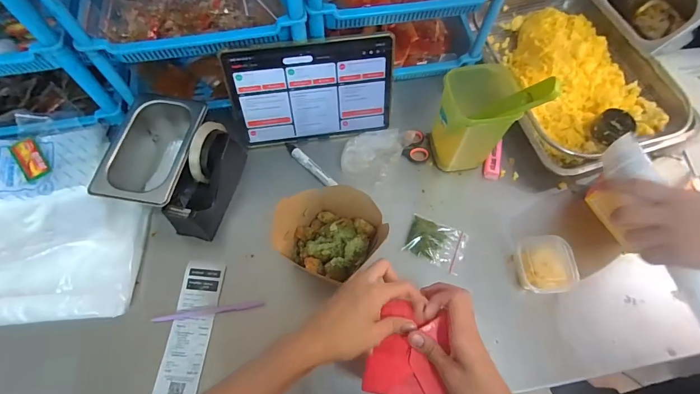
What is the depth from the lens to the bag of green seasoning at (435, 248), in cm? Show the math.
Edges: (407, 235), (463, 256)
Actual size parallel to the image plane ≈ 9.2 cm
Apparent size = √((463 − 407)² + (256 − 235)²) = 60 px
Focal length ≈ 370 px
Depth = focal length × actual size / apparent size = 370 × 9.2 / 60 = 56.7 cm
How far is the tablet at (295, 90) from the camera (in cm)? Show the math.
Edges: (229, 99), (392, 78)
Actual size parallel to the image plane ≈ 26.1 cm
Apparent size = √((392 − 229)² + (99 − 78)²) = 164 px
Depth = focal length × actual size / apparent size = 370 × 26.1 / 164 = 58.9 cm
